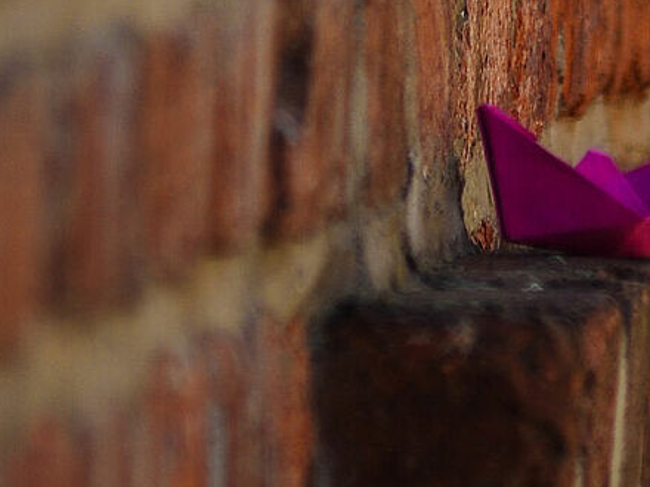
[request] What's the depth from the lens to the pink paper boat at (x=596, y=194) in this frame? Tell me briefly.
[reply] The depth is 1.227 m.
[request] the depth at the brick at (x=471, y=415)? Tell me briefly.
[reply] 1.116 m from the camera.
